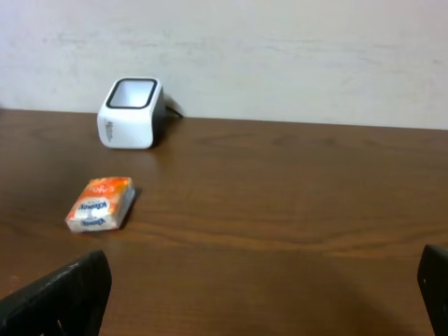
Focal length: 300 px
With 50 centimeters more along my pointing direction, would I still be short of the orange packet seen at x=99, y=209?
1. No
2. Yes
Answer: 1
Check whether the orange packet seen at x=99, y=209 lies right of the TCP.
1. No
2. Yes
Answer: 1
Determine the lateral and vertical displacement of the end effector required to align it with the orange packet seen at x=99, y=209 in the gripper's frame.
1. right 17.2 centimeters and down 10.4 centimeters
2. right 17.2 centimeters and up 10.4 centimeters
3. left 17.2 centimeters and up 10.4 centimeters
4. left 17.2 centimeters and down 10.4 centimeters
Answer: 4
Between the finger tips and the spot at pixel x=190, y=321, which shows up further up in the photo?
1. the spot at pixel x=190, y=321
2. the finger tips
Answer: 2
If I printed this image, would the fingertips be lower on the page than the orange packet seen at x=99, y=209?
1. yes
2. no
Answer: 1
